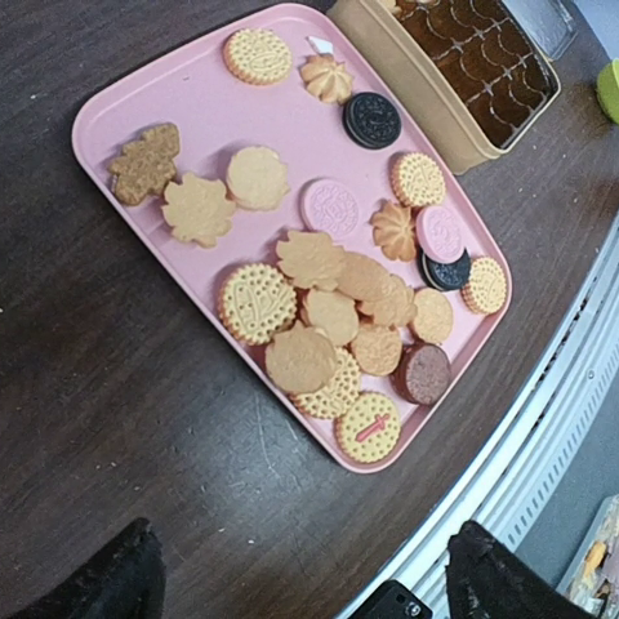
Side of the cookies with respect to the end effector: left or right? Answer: The cookies? right.
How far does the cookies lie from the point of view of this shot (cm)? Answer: About 26.3 centimeters.
